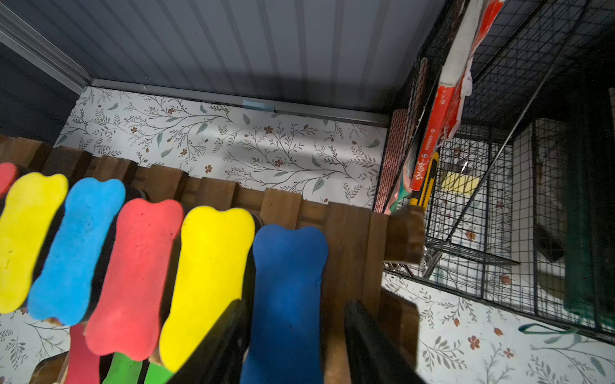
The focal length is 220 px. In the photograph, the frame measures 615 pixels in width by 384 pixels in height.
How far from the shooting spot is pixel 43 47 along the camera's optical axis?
18.59 inches

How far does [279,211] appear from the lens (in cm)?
13.3

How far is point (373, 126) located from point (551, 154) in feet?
0.90

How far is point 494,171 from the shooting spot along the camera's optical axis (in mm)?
385

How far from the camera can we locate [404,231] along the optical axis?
0.10 meters

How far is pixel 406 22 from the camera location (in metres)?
0.28

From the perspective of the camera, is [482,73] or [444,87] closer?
[444,87]

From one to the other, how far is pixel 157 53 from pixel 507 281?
0.73 meters

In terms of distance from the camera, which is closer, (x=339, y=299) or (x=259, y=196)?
(x=339, y=299)

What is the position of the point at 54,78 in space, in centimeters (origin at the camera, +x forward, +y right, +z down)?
(52.5, -59.4, -24.9)

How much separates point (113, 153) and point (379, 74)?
0.57 m

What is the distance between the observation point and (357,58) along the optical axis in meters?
0.34

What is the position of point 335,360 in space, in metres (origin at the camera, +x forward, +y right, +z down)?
(0.105, 0.018, 0.079)

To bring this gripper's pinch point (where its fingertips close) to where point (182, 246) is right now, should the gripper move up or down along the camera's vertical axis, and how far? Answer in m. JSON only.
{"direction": "up", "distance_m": 0.023}

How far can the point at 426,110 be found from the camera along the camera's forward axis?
0.25 metres

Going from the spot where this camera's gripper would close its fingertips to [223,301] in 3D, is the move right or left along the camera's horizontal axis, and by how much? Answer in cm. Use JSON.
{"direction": "left", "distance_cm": 3.5}

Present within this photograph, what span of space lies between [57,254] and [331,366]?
0.505ft

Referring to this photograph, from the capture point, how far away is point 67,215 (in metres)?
0.12

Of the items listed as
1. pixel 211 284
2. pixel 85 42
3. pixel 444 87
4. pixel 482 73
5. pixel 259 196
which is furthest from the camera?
pixel 85 42

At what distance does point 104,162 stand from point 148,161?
0.37m

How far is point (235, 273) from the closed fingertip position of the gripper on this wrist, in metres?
0.03

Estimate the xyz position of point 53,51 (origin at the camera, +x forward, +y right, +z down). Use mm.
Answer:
(486, -553, -290)

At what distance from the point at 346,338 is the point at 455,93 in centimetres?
23.9

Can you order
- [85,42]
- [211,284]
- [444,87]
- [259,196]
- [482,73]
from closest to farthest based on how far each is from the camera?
1. [211,284]
2. [259,196]
3. [444,87]
4. [482,73]
5. [85,42]

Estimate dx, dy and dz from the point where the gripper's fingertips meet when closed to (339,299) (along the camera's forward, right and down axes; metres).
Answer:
(0.017, 0.021, 0.004)

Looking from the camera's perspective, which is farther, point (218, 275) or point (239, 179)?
point (239, 179)

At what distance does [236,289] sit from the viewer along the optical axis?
0.10 meters
